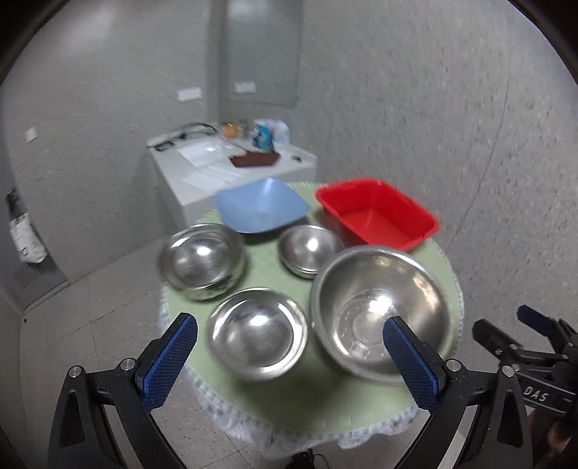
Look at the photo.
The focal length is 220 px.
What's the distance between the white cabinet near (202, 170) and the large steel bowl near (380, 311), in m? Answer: Around 0.985 m, point to point.
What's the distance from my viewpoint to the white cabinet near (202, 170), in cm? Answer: I'd estimate 100.1 cm.
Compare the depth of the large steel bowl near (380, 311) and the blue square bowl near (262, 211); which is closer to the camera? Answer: The large steel bowl is nearer.
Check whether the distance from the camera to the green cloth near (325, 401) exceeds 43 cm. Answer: no
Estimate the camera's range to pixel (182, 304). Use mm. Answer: I'd estimate 334 mm.
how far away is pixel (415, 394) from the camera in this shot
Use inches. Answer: Looks like 2.3 in.
